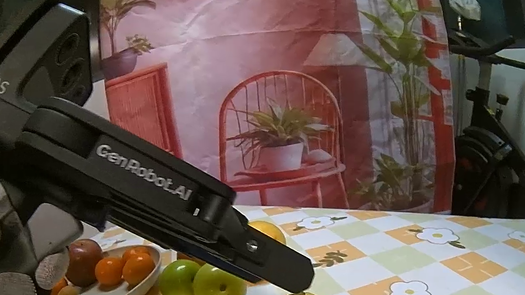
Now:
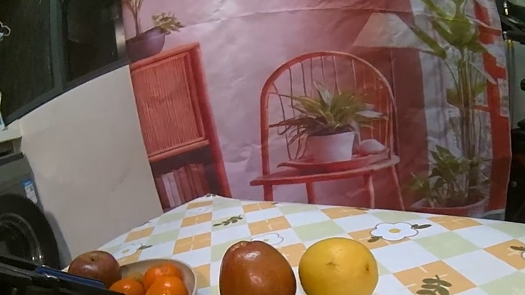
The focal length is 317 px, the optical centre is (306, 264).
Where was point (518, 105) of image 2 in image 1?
[464, 114]
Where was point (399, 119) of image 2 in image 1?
[345, 130]
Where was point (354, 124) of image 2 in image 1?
[303, 136]
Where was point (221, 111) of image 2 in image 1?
[184, 125]
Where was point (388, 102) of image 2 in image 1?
[334, 116]
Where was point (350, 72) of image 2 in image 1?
[300, 89]
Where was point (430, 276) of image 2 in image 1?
[333, 250]
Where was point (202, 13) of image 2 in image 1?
[170, 35]
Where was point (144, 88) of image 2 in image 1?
[117, 104]
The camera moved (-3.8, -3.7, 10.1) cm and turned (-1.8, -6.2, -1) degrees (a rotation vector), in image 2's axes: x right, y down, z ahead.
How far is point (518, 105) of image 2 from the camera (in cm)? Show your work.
Same point in image 1: (464, 114)
Lens distortion: too large to triangulate
Estimated depth ≈ 91.6 cm
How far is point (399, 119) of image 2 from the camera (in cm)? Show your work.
Same point in image 1: (345, 130)
Lens distortion: too large to triangulate
Estimated depth ≈ 86.9 cm
